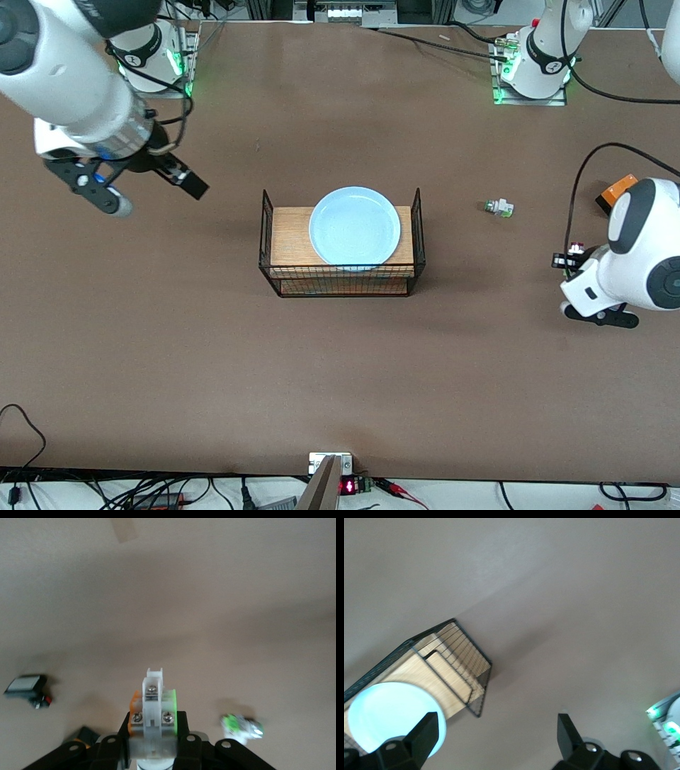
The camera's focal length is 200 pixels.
Q: distance from camera to the greenish switch at (241, 725)? Answer in cm. Round it. Digits only.
A: 34
Q: distance from camera to the spot at (41, 590)? Answer in cm. Round it. Digits only.
A: 26
Q: distance from camera to the spot at (288, 590)? Answer in cm. Round it. Digits only.
A: 25
Q: distance from camera to the white cap at (237, 735)? Answer in cm. Round it. Digits only.
A: 33
Q: distance from camera to the spot at (145, 670)? Answer in cm. Round it. Digits only.
A: 32
